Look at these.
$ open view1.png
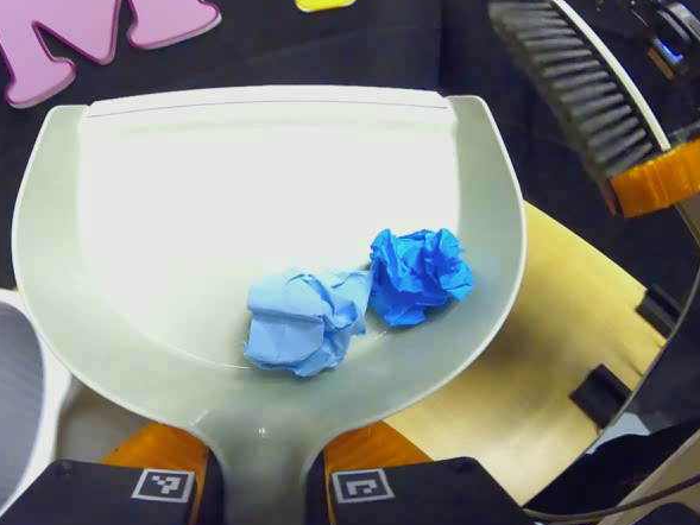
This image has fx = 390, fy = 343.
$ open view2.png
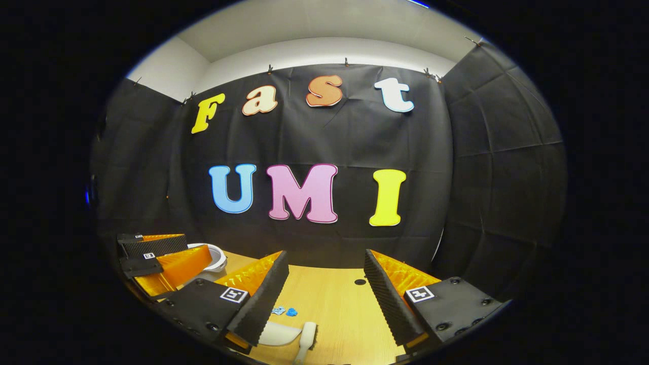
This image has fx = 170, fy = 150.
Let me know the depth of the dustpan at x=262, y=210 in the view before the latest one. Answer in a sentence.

Relative to the camera, the dustpan at x=262, y=210 in the view before the latest one sits at a depth of 146 millimeters.

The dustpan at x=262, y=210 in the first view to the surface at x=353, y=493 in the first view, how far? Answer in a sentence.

The dustpan at x=262, y=210 in the first view and the surface at x=353, y=493 in the first view sit about 119 millimeters from each other.

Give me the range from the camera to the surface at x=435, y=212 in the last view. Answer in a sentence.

From the lens, the surface at x=435, y=212 in the last view is about 568 millimeters away.

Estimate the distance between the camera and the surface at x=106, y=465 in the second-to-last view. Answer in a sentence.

The camera sees the surface at x=106, y=465 in the second-to-last view at a depth of 64 millimeters.

